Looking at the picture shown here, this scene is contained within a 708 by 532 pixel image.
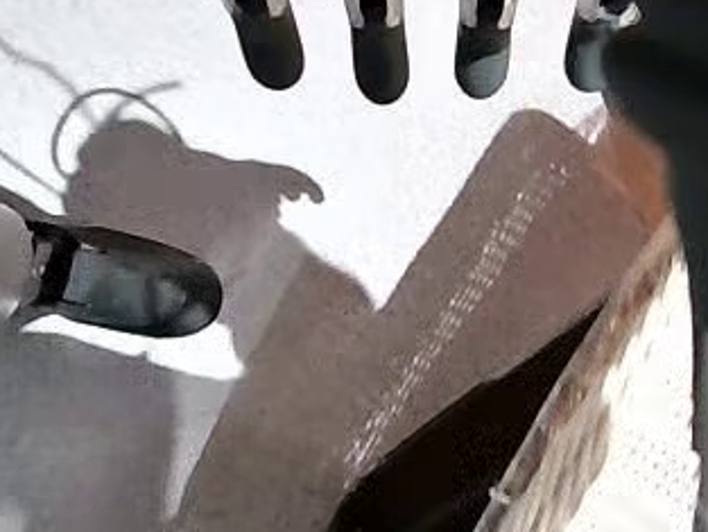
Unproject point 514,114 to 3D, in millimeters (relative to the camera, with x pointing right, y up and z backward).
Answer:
(150, 141, -653)

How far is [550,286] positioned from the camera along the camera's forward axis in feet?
2.137

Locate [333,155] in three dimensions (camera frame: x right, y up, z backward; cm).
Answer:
(-1.7, 9.7, -62.3)

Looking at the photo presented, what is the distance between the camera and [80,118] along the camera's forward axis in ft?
1.927

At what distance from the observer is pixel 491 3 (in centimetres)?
16.8

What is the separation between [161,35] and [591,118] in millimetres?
393

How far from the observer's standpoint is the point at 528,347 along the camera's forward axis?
2.111 ft

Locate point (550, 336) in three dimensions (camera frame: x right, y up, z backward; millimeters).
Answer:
(183, -65, -644)

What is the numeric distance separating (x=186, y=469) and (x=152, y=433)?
0.135 feet

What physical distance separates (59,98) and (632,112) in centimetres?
59.0

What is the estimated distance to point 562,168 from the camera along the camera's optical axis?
0.659m

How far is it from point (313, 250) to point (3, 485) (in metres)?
0.306

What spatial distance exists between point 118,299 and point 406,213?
25.0cm

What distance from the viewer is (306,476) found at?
606mm

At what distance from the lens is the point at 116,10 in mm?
594

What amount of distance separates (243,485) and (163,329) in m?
0.149

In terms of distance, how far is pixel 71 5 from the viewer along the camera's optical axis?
0.590m

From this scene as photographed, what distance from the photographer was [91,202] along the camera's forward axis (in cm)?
58.7
